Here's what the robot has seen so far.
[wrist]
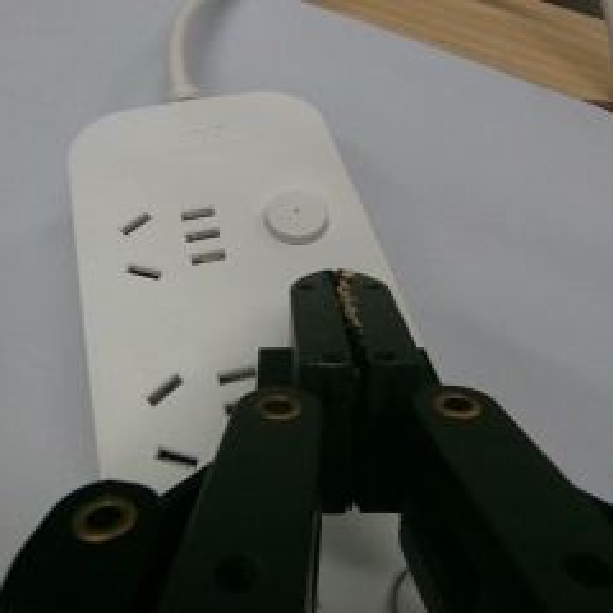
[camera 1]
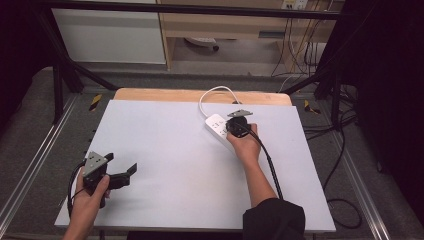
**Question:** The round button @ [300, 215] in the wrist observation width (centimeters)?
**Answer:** 1.4cm.

